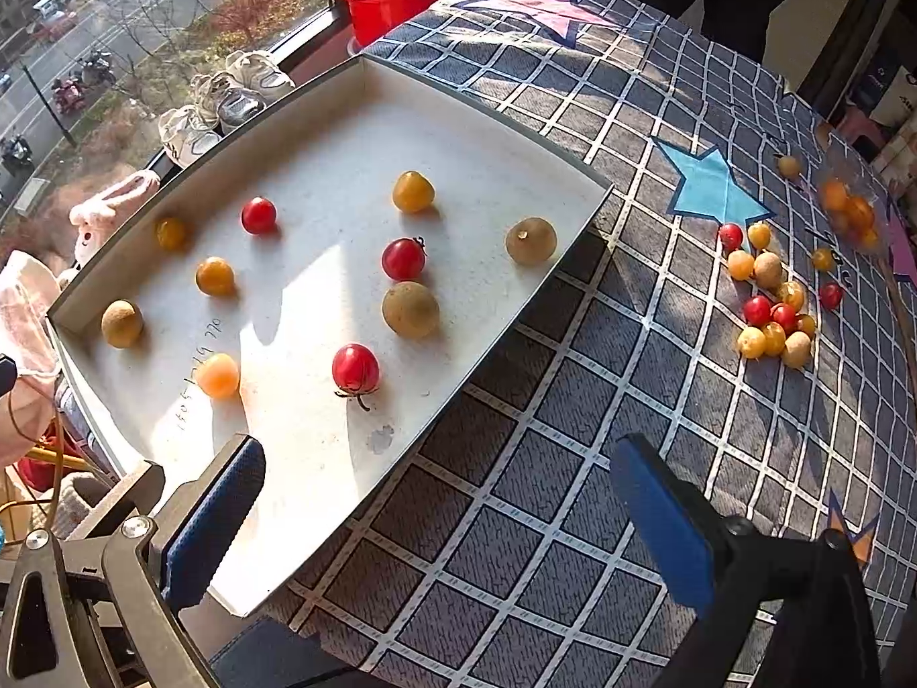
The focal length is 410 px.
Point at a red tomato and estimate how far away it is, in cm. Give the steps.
Position in the image: (403, 258)
Edges: (382, 259), (425, 259)
Size in the image = 425 - 382 = 43 px
True size ~ 2.2 cm
Distance = focal length * true size / size in the image = 410 * 2.2 / 43 = 21.0 cm
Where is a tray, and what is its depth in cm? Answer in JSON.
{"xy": [329, 152], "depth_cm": 25.9}
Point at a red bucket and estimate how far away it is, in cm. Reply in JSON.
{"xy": [377, 9], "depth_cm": 89.2}
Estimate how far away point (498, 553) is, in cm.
16.9
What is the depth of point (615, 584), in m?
0.162
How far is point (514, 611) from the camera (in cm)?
15.7
